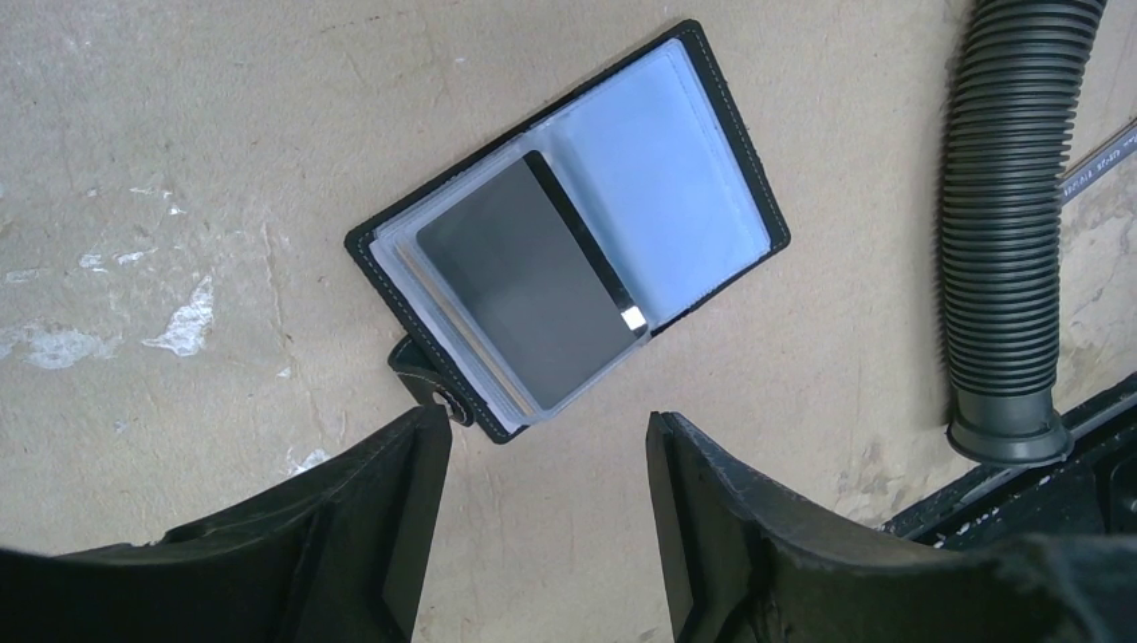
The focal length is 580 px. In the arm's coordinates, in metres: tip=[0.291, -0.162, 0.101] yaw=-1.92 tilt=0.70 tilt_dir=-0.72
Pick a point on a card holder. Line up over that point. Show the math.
Card holder: at (570, 240)
Where the gripper would land: (495, 349)
Gap right in the picture ≈ 0.029 m
Gap up in the picture ≈ 0.041 m
Picture right, in the arm's axes = (cos(yaw), sin(yaw)) = (cos(-1.92), sin(-1.92)) = (-0.342, -0.940)
Picture up, in the arm's axes = (-sin(yaw), cos(yaw)) = (0.940, -0.342)
Move = gap right × picture right + gap up × picture up = 0.029 × (-0.342, -0.940) + 0.041 × (0.940, -0.342) = (0.029, -0.041) m
Goal = tip + move = (0.291, -0.162) + (0.029, -0.041) = (0.320, -0.203) m
Length of the move = √(0.029² + (-0.041)²) = 0.050 m
Lined up already (within 0.02 m)? 0.050 ≥ 0.02, so no
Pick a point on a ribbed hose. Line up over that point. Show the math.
Ribbed hose: at (1029, 43)
Where the gripper would land: (495, 349)
Gap right in the picture ≈ 0.224 m
Gap up in the picture ≈ 0.125 m
Picture right, in the arm's axes = (cos(yaw), sin(yaw)) = (cos(-1.92), sin(-1.92)) = (-0.342, -0.940)
Picture up, in the arm's axes = (-sin(yaw), cos(yaw)) = (0.940, -0.342)
Move = gap right × picture right + gap up × picture up = 0.224 × (-0.342, -0.940) + 0.125 × (0.940, -0.342) = (0.041, -0.253) m
Goal = tip + move = (0.291, -0.162) + (0.041, -0.253) = (0.332, -0.415) m
Length of the move = √(0.041² + (-0.253)²) = 0.256 m
Lined up already (within 0.02 m)? 0.256 ≥ 0.02, so no
